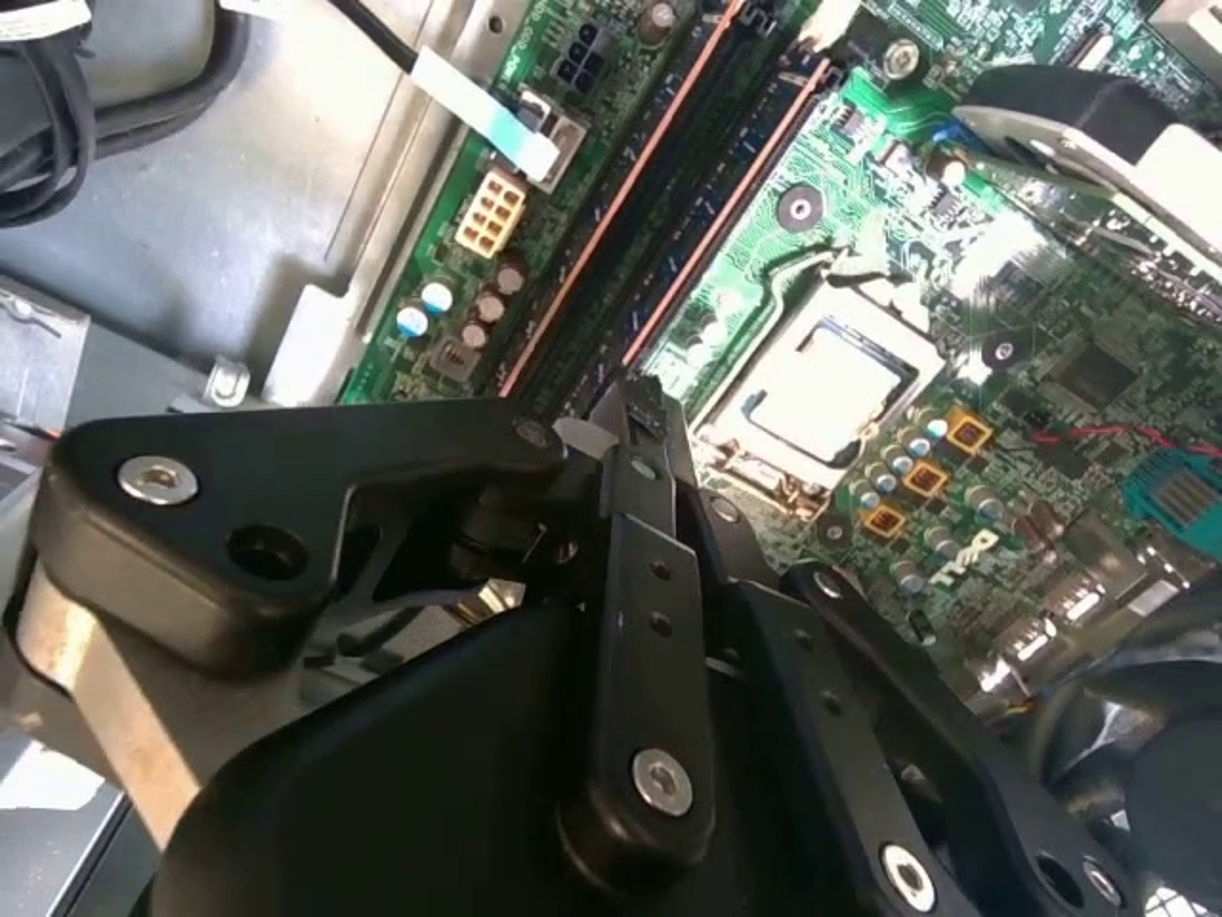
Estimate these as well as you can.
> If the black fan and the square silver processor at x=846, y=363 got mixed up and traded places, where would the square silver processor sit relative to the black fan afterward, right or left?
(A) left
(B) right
B
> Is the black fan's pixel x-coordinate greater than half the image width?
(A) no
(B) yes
B
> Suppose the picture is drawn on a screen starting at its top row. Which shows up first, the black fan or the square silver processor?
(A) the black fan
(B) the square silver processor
B
